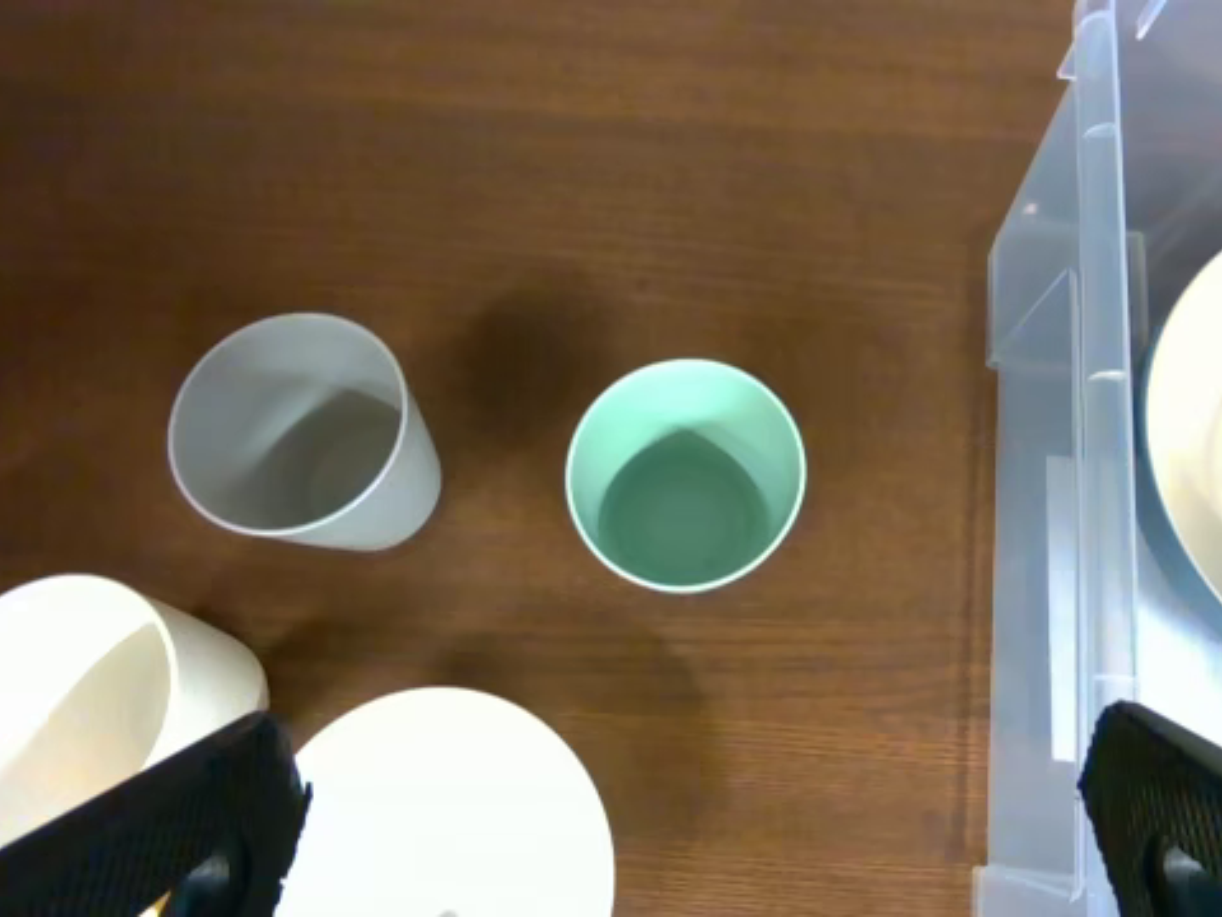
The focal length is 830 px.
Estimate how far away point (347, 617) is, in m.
0.333
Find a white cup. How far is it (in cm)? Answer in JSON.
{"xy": [301, 449], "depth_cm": 33.4}
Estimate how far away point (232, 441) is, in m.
0.294
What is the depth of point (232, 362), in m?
0.280
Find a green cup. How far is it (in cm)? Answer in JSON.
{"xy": [686, 469], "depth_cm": 34.6}
